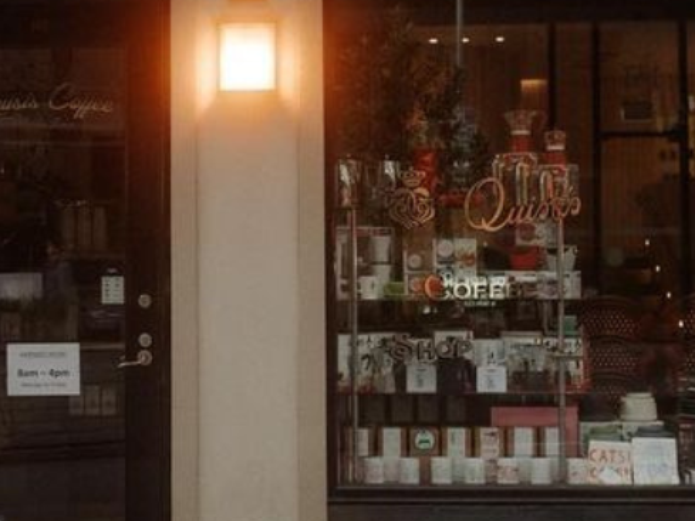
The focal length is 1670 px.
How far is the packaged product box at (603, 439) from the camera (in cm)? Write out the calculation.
Opposite edges: (583, 441), (629, 441)
Actual span ≈ 23.3 cm
Apparent span = 629 - 583 = 46 px
Depth = focal length * actual span / apparent span = 1670 * 23.3 / 46 = 845.9 cm
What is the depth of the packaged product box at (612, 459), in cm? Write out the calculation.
Opposite edges: (609, 438), (609, 487)
Actual span ≈ 24.0 cm
Apparent span = 487 - 438 = 49 px
Depth = focal length * actual span / apparent span = 1670 * 24.0 / 49 = 818.0 cm
